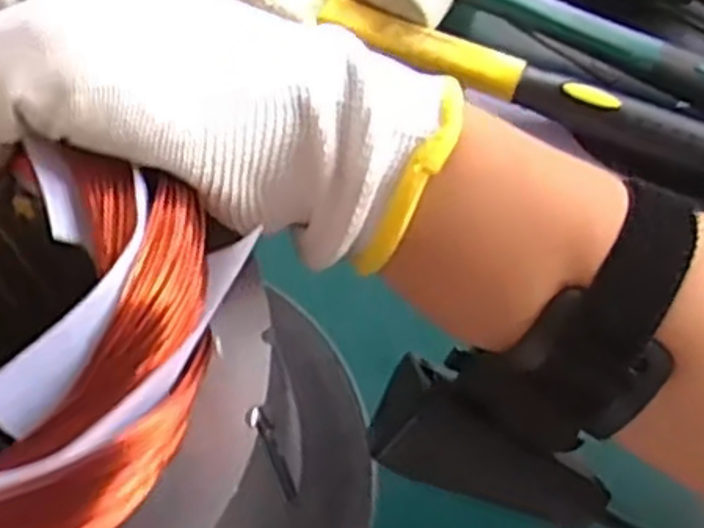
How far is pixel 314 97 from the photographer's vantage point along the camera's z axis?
212 millimetres

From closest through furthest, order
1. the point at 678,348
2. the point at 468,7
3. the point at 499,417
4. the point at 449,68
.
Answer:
the point at 678,348
the point at 499,417
the point at 449,68
the point at 468,7

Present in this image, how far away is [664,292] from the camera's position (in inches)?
8.72

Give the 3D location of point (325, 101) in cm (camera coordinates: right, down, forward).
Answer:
(-0.6, -3.8, 21.3)

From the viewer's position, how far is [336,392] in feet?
1.191

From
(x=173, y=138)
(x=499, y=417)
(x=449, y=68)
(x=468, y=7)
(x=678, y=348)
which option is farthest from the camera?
(x=468, y=7)

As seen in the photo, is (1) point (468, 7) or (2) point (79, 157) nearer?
(2) point (79, 157)

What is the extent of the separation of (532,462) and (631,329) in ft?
0.205

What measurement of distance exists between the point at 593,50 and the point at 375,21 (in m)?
0.105

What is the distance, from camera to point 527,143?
0.229m

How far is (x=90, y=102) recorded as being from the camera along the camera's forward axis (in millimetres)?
193

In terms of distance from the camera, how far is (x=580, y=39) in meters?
0.427

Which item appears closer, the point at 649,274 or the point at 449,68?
the point at 649,274

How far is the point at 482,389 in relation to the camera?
25.4 cm

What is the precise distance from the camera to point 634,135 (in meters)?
0.406

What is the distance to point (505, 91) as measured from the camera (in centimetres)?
41.2

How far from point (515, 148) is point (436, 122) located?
22mm

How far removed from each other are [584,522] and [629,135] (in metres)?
0.197

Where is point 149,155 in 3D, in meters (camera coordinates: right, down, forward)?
(-0.044, -0.024, 0.202)

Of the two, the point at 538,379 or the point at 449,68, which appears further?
the point at 449,68

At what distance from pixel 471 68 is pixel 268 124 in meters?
0.219

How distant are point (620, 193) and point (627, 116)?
188 millimetres

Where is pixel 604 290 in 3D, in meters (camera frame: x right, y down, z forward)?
(0.063, 0.007, 0.223)
